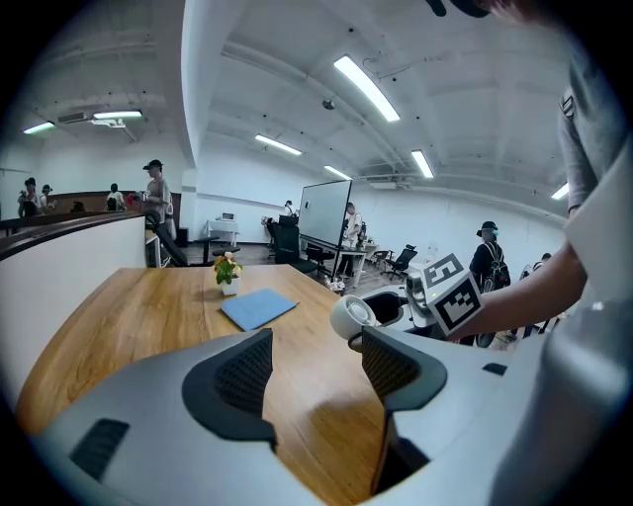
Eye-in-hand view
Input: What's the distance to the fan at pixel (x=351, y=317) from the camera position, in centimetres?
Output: about 19.7cm
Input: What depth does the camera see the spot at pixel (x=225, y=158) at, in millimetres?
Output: about 3522mm
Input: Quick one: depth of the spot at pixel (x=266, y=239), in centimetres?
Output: about 492.0cm
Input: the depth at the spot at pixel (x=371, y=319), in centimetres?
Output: about 22.3cm
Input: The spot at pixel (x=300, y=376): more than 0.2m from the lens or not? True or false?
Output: true
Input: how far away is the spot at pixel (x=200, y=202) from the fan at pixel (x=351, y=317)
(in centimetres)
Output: about 498.7cm
